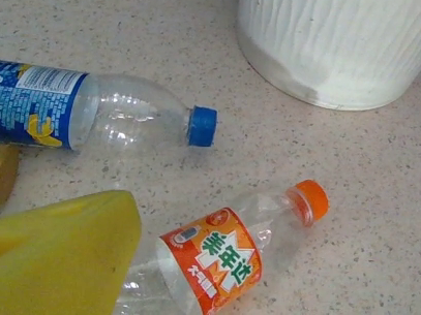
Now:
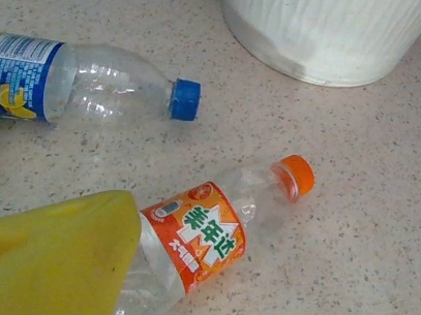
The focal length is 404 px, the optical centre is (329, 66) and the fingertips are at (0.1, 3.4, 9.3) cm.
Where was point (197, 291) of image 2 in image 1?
out of view
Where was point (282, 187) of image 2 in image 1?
[297, 212]
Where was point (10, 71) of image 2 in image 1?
[39, 102]
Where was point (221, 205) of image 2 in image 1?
[238, 230]
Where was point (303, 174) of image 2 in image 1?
[317, 198]
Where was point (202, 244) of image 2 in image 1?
[219, 269]
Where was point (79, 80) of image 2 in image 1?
[101, 108]
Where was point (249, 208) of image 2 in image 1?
[265, 233]
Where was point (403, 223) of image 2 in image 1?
[418, 247]
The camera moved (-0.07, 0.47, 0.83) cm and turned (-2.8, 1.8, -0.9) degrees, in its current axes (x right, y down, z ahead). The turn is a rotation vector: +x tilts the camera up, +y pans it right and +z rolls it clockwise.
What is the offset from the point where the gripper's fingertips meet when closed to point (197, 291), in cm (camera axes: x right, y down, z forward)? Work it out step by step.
Match in image 1: out of view, so can't triangulate
Estimated depth: about 25.0 cm
Right of the camera: about -8.3 cm
Down from the camera: about 14.1 cm
Offset = (right, down, depth) - fingertips = (-8.3, 14.1, 25.0) - (0.1, 3.4, 9.3) = (-8.4, 10.7, 15.7) cm
Between the fingers? no
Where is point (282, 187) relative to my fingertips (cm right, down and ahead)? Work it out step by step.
Match in image 1: (297, 212)
Lens distortion: small
With the camera's turn undone = (297, 212) rotated by (2.8, -1.8, 0.9) degrees = (283, 190)
Shift in y = 190 - 187 = 3 px, too small to triangulate
Estimated depth: about 27.1 cm
Right of the camera = (x - centre x) * depth / focal length = (282 - 329) * 27.1 / 404 = -3.2 cm
Down from the camera = (y - centre y) * depth / focal length = (187 - 66) * 27.1 / 404 = 8.1 cm
Offset = (right, down, depth) - fingertips = (-3.2, 8.1, 27.1) - (0.1, 3.4, 9.3) = (-3.3, 4.7, 17.8) cm
Between the fingers? no
